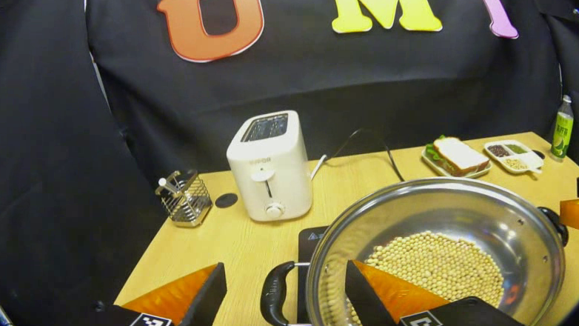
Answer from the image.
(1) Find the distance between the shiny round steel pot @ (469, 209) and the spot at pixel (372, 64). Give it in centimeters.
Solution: 48.3 cm
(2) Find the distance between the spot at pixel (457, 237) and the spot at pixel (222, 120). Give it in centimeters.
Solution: 59.6 cm
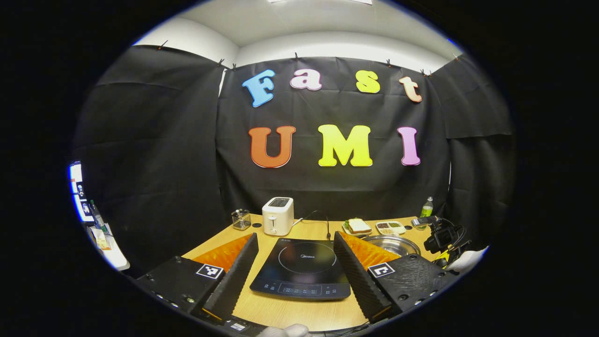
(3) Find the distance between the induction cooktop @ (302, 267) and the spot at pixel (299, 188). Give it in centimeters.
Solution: 58.4 cm
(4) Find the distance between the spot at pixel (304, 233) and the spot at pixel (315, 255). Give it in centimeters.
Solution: 24.3 cm
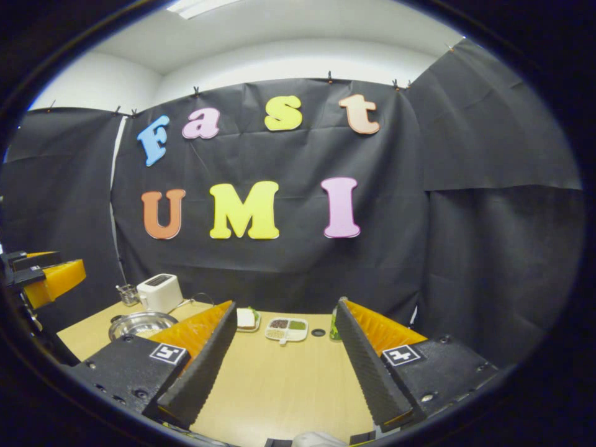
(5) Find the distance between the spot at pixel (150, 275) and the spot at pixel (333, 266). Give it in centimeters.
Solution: 108.9 cm
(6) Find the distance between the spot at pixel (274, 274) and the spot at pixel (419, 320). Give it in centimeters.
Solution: 81.3 cm
